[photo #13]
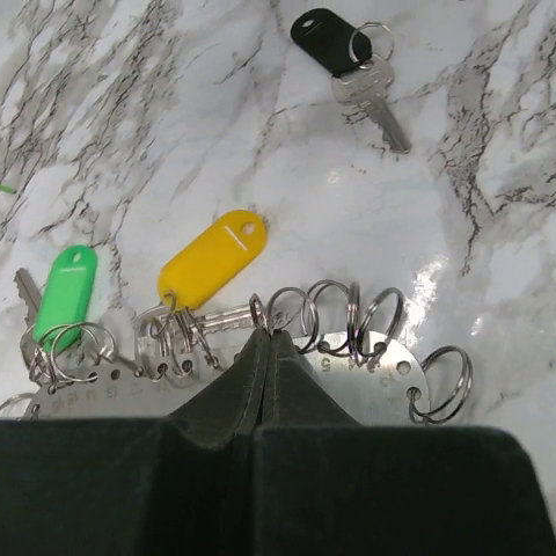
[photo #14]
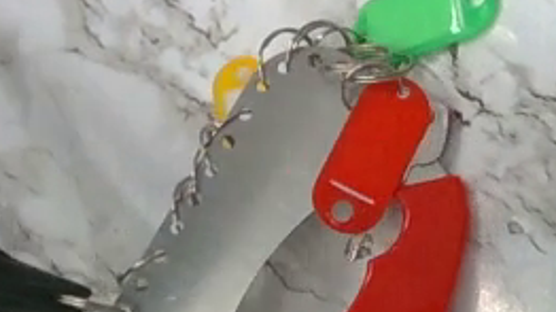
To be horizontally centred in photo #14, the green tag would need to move left.
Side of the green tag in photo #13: left.
